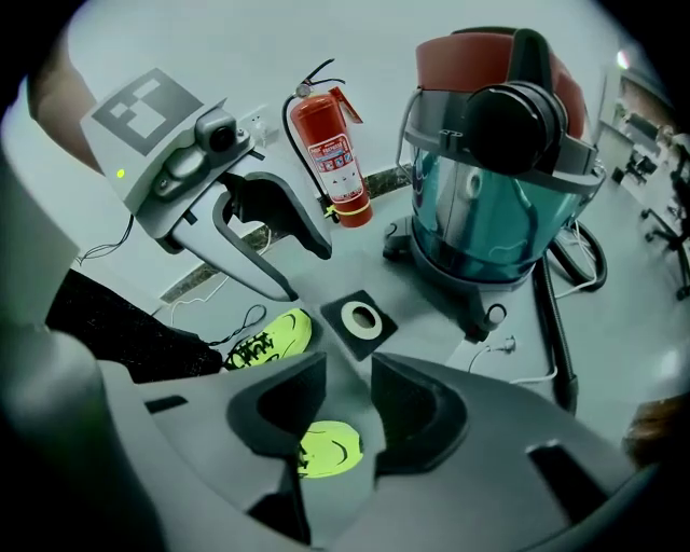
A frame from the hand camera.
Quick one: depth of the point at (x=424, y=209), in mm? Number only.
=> 251
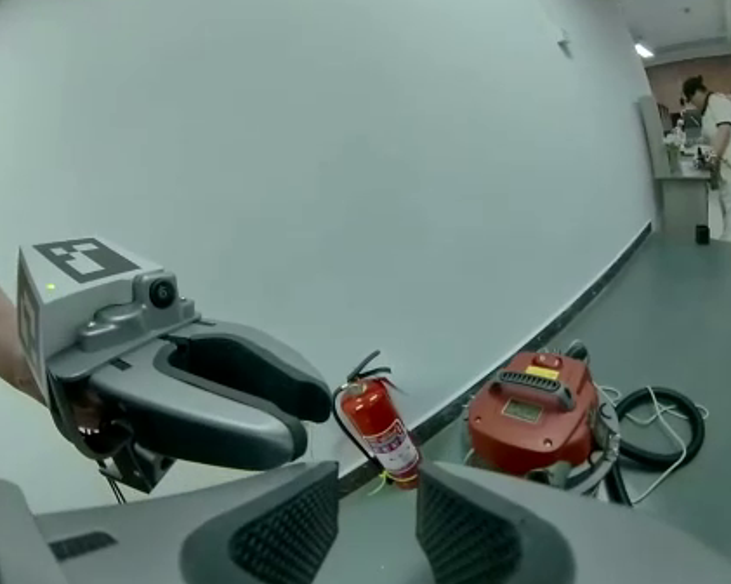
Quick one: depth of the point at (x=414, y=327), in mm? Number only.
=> 758
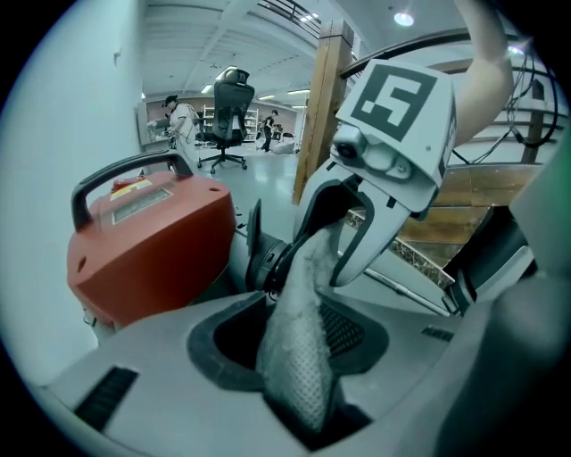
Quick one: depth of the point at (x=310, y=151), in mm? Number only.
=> 768
